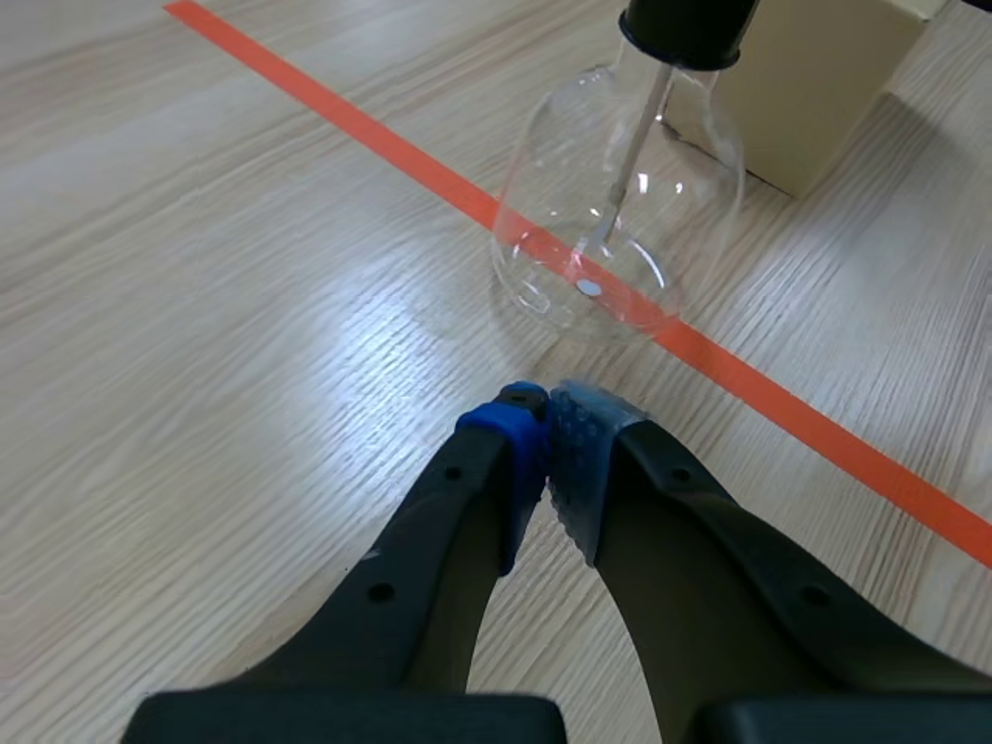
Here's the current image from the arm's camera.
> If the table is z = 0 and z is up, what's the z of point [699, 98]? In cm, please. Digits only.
10.4
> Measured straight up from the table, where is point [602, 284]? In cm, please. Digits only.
3.8
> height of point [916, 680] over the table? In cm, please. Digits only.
15.2
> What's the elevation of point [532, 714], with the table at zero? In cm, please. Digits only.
15.9
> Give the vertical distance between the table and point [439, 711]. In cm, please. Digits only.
15.8
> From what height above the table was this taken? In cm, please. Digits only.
20.8
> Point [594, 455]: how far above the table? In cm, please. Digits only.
11.4
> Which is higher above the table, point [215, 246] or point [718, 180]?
point [718, 180]
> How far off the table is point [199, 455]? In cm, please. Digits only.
0.0
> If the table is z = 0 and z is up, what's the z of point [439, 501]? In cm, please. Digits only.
12.7
